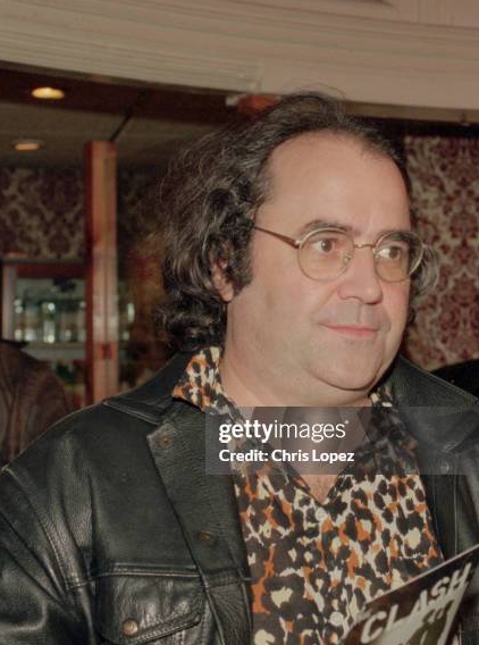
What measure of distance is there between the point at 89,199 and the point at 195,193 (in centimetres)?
202

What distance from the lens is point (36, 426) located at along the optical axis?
88.7 inches

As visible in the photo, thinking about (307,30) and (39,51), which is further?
(307,30)

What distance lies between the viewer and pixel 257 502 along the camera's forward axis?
106 centimetres

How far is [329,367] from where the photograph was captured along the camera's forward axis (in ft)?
3.36

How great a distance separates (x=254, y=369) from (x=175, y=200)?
0.35m

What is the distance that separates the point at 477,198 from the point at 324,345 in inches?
117

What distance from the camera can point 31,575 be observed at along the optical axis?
39.2 inches

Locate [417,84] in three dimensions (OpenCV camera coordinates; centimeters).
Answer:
(56, -75, 306)

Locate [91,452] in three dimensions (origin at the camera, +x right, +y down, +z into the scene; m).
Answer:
(-0.16, 0.14, 1.07)

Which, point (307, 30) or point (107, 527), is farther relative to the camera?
point (307, 30)

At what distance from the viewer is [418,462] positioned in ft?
3.75

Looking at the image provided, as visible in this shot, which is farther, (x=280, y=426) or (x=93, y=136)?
(x=93, y=136)

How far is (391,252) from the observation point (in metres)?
1.08

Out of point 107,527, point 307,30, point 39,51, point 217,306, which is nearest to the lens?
point 107,527

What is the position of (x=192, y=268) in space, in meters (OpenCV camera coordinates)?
(-0.06, -0.07, 1.27)

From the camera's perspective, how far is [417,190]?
375cm

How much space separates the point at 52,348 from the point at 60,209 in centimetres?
95

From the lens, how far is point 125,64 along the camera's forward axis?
260cm

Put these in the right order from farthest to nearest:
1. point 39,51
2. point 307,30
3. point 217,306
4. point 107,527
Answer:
1. point 307,30
2. point 39,51
3. point 217,306
4. point 107,527

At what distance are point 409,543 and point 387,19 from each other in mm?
2291

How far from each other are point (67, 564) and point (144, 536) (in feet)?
0.28

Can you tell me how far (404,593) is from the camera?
0.74 m
